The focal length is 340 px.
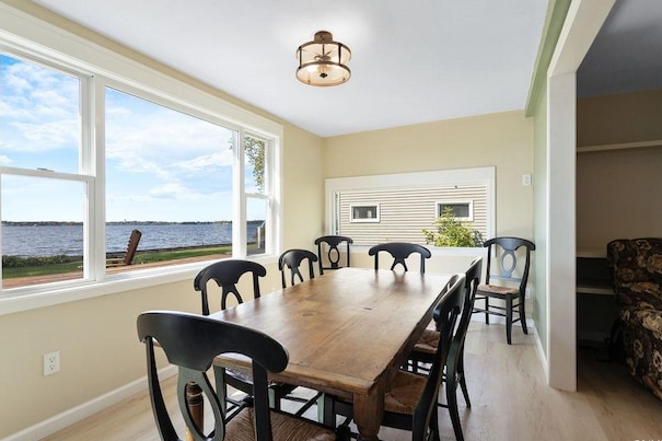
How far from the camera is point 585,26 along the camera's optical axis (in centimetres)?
188

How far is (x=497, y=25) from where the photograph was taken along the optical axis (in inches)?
88.7

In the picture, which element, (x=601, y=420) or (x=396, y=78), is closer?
(x=601, y=420)

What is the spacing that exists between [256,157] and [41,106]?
2.10m

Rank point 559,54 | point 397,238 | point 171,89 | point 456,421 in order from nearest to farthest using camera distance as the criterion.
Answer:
point 456,421, point 559,54, point 171,89, point 397,238

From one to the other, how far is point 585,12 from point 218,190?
3.04 meters

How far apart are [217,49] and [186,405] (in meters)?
2.38

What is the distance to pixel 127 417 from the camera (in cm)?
215

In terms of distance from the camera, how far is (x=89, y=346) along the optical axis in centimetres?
219

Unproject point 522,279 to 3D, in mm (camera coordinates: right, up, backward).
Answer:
(1971, -611, -3544)

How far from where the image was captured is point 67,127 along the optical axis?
222cm

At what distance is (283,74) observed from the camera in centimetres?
296

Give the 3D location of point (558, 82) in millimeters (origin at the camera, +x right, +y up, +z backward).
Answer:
(1611, 976, -2461)

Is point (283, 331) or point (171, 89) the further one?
point (171, 89)

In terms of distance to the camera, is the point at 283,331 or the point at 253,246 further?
the point at 253,246

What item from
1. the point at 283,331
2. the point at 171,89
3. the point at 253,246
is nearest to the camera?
the point at 283,331

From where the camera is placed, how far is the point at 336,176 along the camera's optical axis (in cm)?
507

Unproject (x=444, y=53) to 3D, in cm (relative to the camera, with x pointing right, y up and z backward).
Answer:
(85, 126, -260)

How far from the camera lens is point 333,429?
125 cm

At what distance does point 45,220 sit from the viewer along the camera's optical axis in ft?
6.89

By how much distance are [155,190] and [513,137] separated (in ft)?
12.6

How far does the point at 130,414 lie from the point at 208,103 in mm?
2531

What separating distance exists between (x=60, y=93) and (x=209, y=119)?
1.24 m
